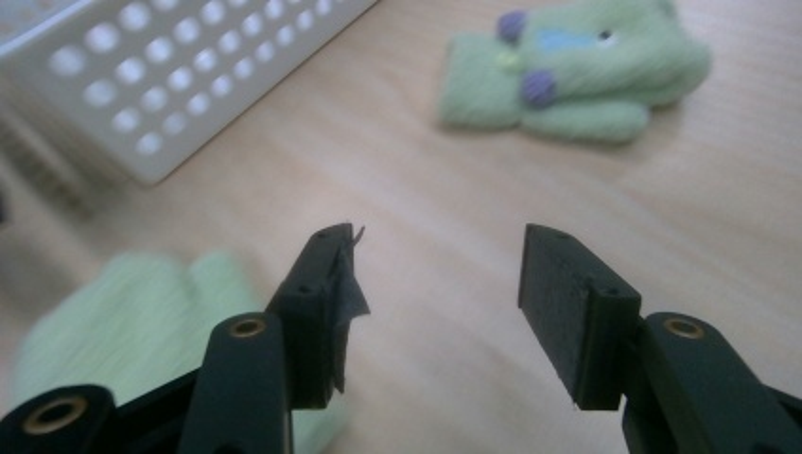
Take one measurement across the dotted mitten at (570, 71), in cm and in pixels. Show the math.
Physical size ≈ 11.1 cm
Opposite edges: (445, 71), (708, 71)
Apparent size = 708 - 445 = 263 px
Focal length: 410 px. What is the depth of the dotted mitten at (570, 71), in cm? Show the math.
Depth = focal length · physical size / apparent size = 410 · 11.1 / 263 = 17.3 cm
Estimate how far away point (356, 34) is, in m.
0.249
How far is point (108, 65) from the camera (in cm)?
16.0
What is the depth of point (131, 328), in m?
0.151
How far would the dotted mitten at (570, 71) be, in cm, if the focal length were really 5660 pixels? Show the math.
Depth = focal length · physical size / apparent size = 5660 · 11.1 / 263 = 238.9 cm
